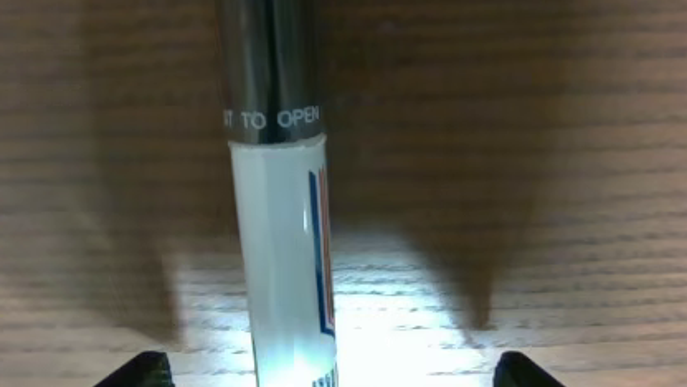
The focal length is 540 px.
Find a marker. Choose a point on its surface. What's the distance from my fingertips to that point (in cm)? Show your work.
Where the fingertips would meet: at (319, 381), depth ≈ 9.5 cm
Marker: at (274, 118), depth ≈ 7.7 cm
Forward = object depth - fingertip depth = 7.7 - 9.5 = -1.8 cm
Right of the fingertips ≈ -0.6 cm
Down from the fingertips ≈ -4.4 cm
Total distance = √(forward² + right² + down²) = √((-1.8)² + (-0.6)² + (-4.4)²) = 4.8 cm
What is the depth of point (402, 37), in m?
0.086
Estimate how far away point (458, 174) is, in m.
0.094
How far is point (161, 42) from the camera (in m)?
0.085
